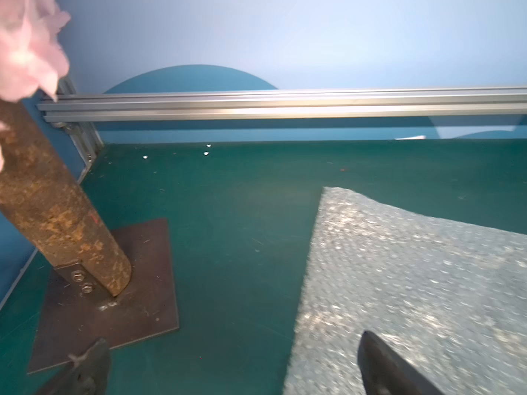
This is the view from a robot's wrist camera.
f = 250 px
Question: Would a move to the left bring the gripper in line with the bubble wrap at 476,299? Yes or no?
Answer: no

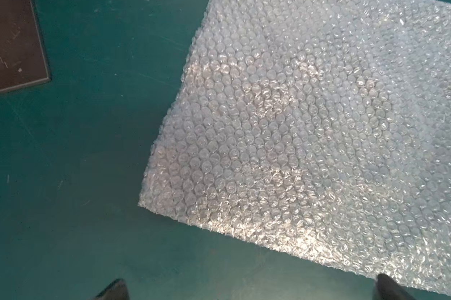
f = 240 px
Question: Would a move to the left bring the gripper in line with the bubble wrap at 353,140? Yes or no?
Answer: no

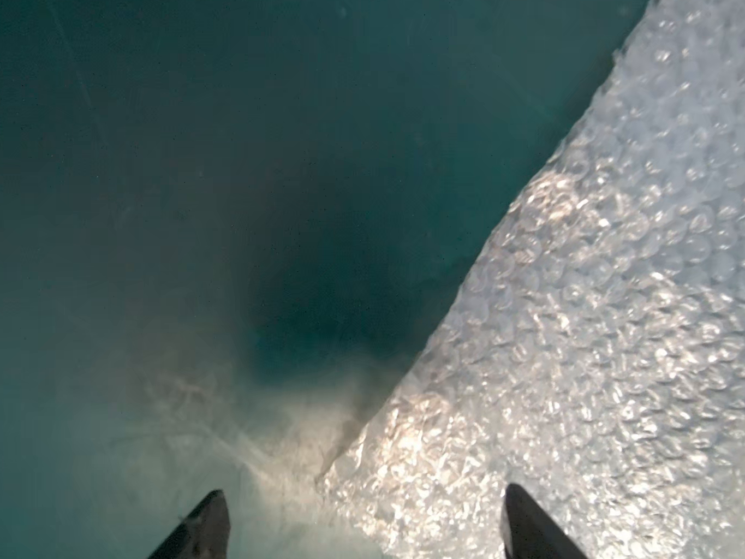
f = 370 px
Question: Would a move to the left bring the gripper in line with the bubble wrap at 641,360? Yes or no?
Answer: no

